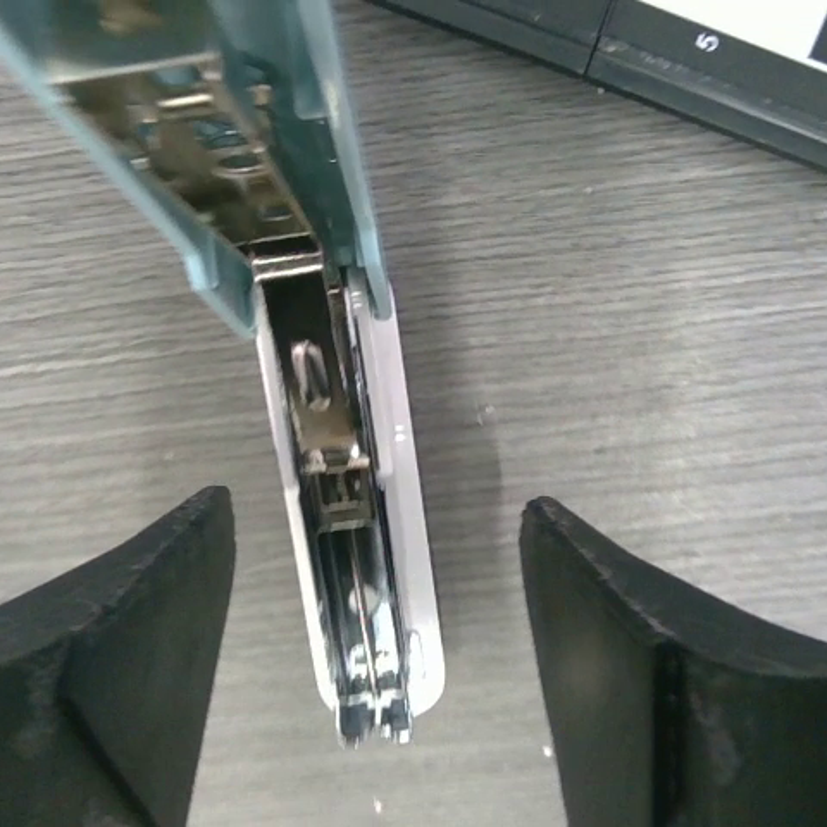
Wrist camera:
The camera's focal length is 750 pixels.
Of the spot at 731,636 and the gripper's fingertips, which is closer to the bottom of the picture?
the spot at 731,636
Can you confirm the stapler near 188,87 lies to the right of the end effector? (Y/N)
N
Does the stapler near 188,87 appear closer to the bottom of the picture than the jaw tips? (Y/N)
N
